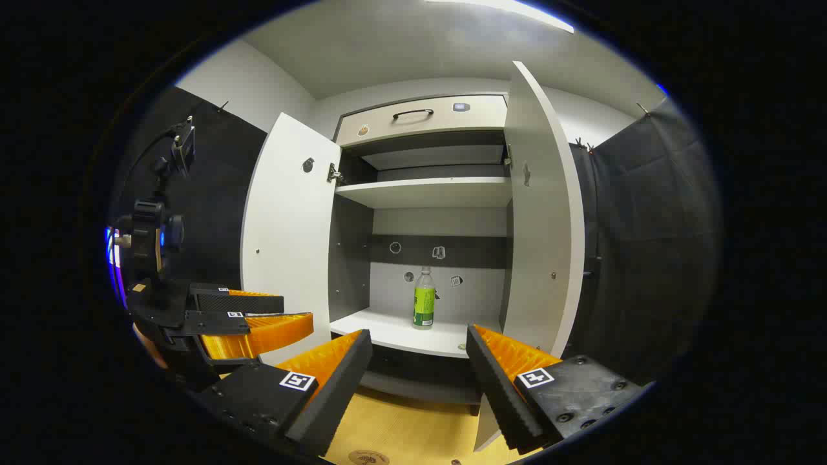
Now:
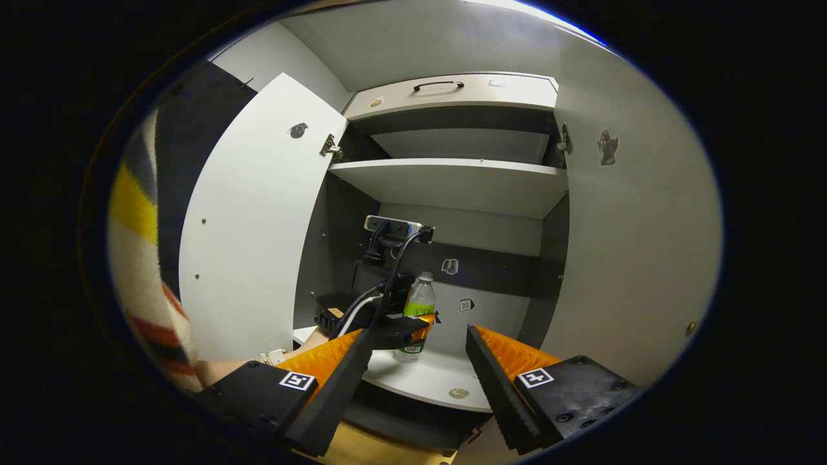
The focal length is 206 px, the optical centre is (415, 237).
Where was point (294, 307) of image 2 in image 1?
[329, 305]
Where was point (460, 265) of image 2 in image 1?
[446, 250]
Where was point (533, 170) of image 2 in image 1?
[489, 181]
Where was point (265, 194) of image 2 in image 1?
[296, 219]
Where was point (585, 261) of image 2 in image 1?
[523, 241]
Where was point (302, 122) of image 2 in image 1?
[309, 157]
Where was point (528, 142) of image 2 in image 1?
[489, 149]
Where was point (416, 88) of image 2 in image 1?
[395, 116]
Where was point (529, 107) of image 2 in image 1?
[486, 129]
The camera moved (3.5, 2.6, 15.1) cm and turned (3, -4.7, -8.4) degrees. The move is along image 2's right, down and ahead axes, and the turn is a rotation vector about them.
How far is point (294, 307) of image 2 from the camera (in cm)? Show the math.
In image 1: (329, 305)
Lens distortion: too large to triangulate
Depth by eye ≈ 38.2 cm
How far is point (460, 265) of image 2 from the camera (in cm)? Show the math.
In image 1: (446, 250)
Lens distortion: small
With the camera's turn undone = (446, 250) rotated by (-3, 4.7, 8.4) degrees = (461, 267)
Parallax in y = 267 − 265 = 2 px, too small to triangulate
Depth by eye ≈ 50.6 cm
